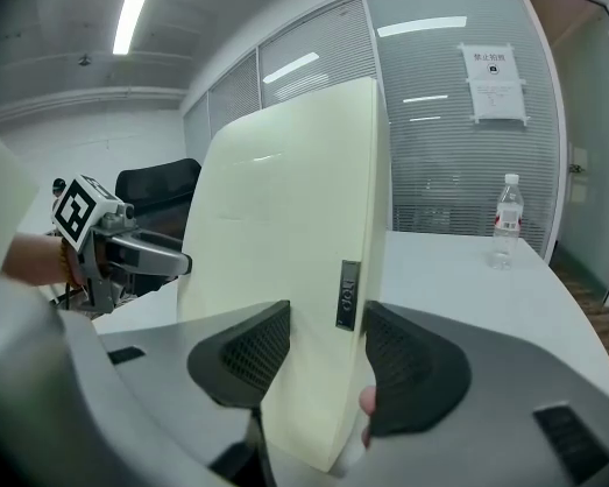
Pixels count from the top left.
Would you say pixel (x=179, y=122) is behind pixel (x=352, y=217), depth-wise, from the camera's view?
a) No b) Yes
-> b
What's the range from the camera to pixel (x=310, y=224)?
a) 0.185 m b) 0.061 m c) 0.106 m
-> c
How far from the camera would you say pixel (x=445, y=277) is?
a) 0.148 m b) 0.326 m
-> b
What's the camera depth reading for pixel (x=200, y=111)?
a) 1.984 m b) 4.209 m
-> a
